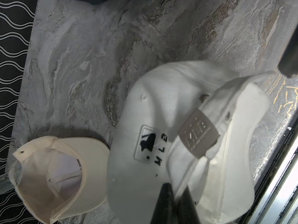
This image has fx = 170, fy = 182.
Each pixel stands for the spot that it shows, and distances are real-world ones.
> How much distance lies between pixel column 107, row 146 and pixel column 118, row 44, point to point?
25 centimetres.
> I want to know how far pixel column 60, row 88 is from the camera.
52 centimetres.
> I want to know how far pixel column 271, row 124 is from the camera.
29 centimetres.
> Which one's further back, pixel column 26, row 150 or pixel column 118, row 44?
Pixel column 26, row 150.
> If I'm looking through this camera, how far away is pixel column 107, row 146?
48 centimetres.
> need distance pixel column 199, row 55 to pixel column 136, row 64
15 centimetres.
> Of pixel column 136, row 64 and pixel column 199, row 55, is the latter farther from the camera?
Nope.
